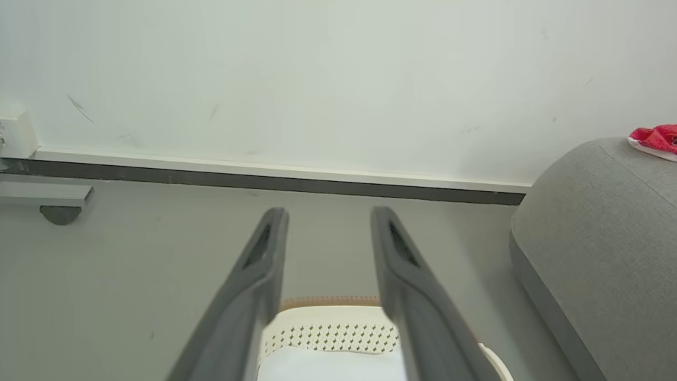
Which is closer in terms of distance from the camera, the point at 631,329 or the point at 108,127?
the point at 631,329

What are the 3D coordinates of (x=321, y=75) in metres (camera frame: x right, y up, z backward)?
(-0.033, 0.230, -0.704)

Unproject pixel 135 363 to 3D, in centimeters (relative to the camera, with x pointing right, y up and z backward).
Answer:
(-29.5, -25.4, -49.2)

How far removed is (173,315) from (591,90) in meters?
0.972

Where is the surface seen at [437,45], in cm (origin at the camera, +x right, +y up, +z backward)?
(19.5, 28.4, -69.8)

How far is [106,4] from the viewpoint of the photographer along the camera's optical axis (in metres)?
0.575

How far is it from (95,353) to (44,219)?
0.334 metres

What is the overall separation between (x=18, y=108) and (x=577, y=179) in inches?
41.05

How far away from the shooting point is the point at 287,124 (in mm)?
761

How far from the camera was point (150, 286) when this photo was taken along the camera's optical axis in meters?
0.593

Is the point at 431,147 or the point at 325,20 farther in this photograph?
the point at 431,147

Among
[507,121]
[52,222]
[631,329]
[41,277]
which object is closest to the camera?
[631,329]

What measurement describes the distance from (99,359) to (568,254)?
73.7cm

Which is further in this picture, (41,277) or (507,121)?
(507,121)

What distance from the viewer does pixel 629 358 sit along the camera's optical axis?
0.466m

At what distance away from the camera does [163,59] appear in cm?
64.4

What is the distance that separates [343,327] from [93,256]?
1.568 ft

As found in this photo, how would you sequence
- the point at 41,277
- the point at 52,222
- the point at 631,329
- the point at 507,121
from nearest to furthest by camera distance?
1. the point at 631,329
2. the point at 41,277
3. the point at 52,222
4. the point at 507,121

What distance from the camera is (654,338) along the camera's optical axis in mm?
439

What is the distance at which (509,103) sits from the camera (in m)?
0.797

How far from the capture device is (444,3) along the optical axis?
0.651 m

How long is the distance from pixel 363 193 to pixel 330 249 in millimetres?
210

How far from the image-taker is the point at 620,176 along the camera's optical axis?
531mm
